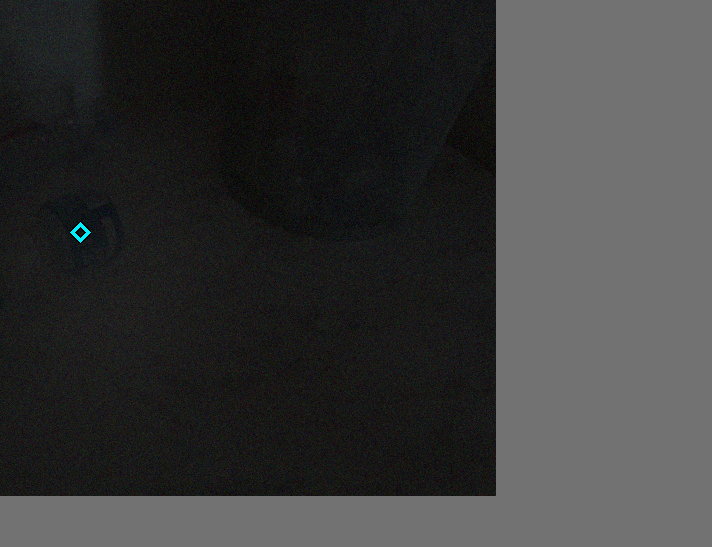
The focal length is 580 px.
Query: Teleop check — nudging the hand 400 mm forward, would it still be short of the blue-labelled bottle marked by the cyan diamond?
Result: no
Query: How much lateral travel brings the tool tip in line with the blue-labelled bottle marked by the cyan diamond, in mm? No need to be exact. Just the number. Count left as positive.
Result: +116
